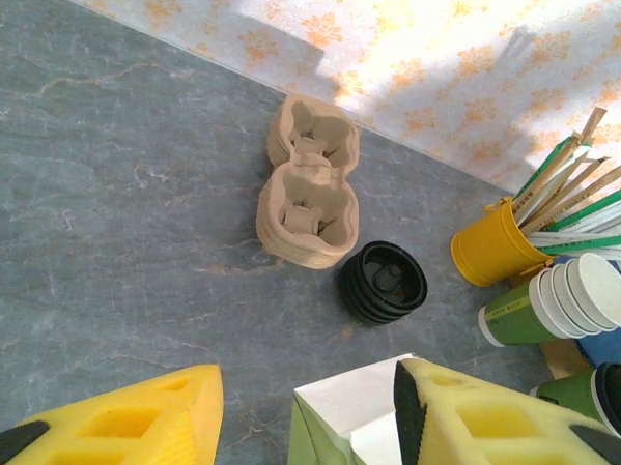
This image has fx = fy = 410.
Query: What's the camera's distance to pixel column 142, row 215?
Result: 42.9 centimeters
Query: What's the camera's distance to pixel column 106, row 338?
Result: 36.2 centimeters
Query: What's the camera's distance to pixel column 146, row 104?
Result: 49.5 centimeters
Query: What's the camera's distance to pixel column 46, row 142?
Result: 41.7 centimeters
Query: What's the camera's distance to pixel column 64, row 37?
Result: 48.5 centimeters
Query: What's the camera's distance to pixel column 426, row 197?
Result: 65.2 centimeters
